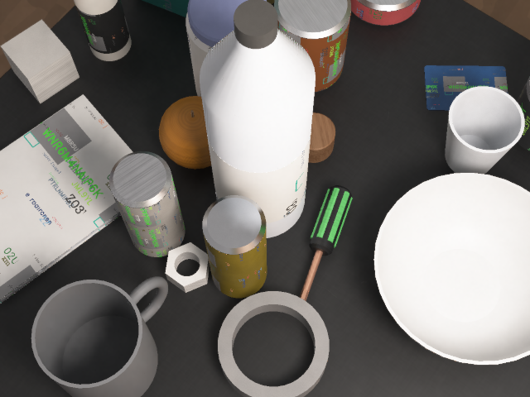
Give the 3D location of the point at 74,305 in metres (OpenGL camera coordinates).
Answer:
(-0.168, -0.095, -0.776)

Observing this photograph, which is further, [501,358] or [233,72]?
[501,358]

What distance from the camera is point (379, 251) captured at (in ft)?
2.617

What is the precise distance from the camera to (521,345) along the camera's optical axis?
0.781 meters

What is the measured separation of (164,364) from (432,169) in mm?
329

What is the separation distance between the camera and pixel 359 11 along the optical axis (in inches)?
37.32

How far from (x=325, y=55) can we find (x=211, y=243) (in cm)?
24.7

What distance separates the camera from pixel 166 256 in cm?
85.7

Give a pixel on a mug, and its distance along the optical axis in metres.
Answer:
[98, 338], 0.821 metres

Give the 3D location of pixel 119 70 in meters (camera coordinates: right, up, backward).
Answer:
(-0.155, 0.137, -0.939)

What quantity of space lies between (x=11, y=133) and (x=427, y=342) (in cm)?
47.0

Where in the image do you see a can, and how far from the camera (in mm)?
(236, 245), 718 mm

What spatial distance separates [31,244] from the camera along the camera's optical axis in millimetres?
853

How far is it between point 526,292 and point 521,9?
1084 millimetres

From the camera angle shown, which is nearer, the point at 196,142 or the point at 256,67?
the point at 256,67

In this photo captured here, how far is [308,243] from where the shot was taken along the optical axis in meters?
0.861

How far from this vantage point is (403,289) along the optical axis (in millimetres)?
828

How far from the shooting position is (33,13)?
1.770 meters
